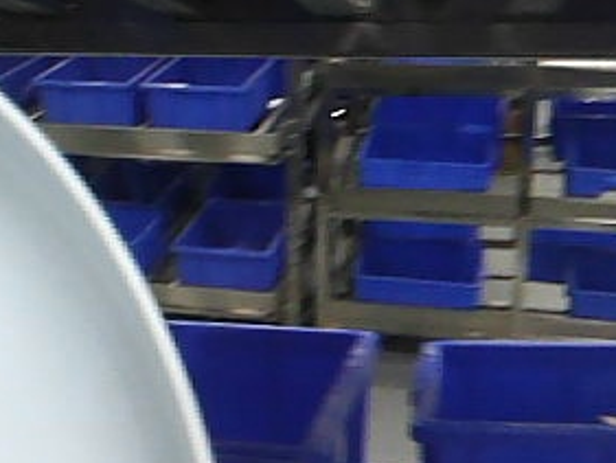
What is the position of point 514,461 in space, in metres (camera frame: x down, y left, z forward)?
(0.176, -0.157, 0.837)

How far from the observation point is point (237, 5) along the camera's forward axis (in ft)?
4.158

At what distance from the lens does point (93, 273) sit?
0.516 ft

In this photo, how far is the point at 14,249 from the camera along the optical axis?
160mm

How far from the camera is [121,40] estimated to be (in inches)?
52.10

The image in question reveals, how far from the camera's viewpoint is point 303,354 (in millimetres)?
1093

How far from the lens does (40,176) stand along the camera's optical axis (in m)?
0.156

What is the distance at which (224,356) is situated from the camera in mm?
1118

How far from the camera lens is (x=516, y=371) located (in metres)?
1.068

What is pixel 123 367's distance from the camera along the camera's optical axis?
15.7 cm
